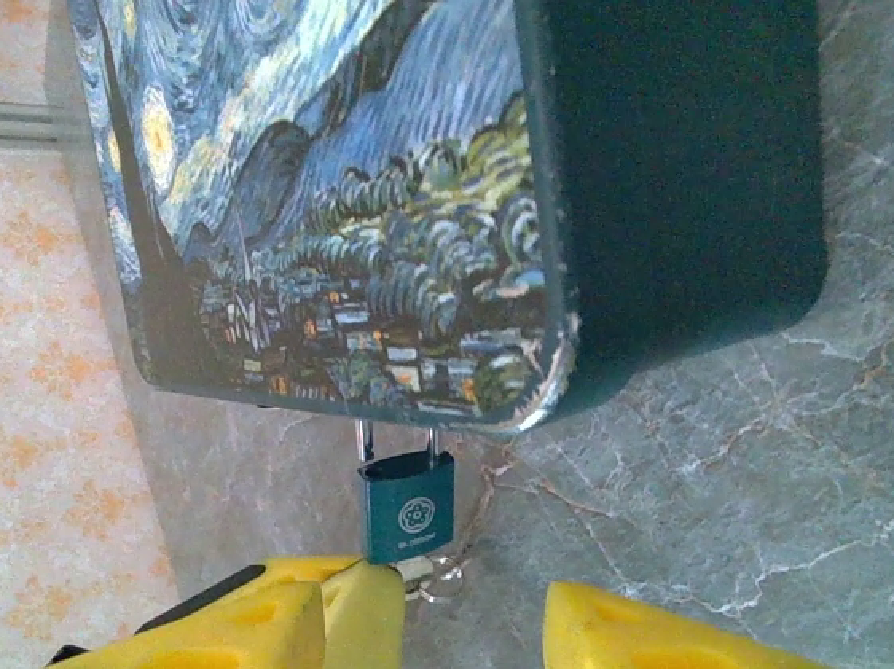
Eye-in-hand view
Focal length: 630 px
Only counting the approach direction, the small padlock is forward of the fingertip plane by 5.5cm.
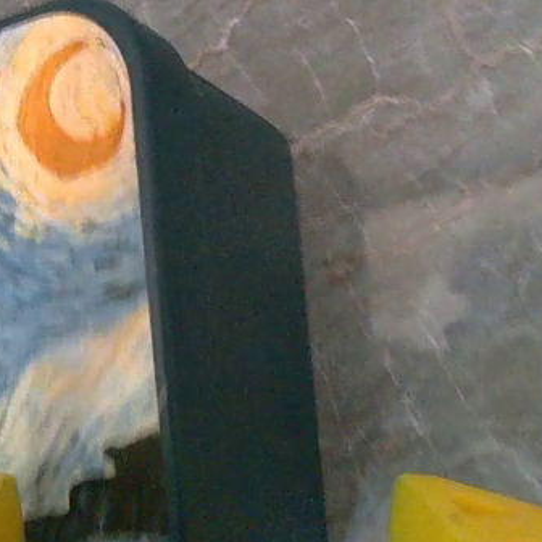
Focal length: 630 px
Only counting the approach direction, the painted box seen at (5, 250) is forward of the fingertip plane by 1.9cm.
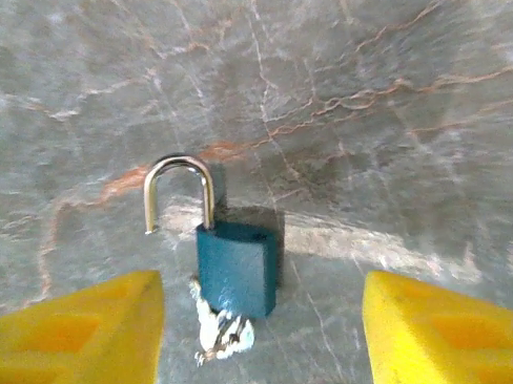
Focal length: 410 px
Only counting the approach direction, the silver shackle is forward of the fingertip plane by 4.3cm.
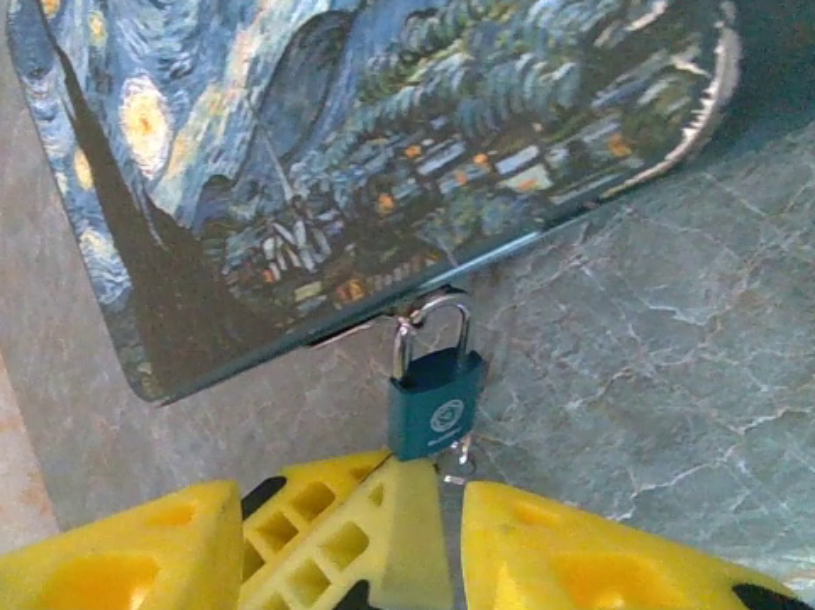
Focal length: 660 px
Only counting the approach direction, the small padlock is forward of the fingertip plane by 6.2cm.
